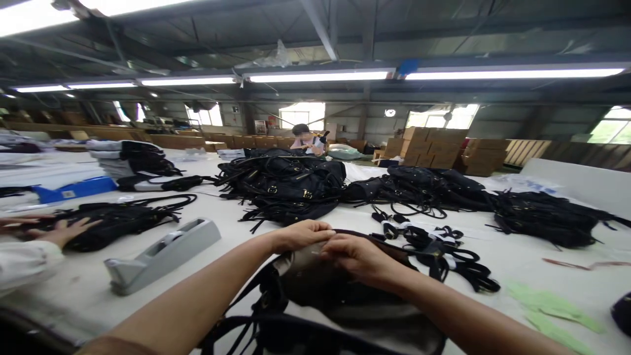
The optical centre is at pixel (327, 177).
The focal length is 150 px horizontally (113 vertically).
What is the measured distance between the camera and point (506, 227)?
670mm

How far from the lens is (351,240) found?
246 millimetres

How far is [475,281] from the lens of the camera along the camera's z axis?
15.72 inches

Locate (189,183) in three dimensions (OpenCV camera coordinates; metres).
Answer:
(-0.827, 0.046, 0.930)

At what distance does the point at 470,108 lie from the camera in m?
7.461

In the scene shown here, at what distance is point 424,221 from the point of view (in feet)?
2.244

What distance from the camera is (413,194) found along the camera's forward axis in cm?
88.3

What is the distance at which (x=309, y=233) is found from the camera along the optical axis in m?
0.273

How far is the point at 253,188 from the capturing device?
701 millimetres

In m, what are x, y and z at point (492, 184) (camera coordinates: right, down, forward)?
(1.356, 0.081, 1.264)

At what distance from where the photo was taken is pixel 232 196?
2.625ft

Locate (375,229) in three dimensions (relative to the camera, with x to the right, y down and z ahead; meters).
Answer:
(0.185, 0.265, 0.590)
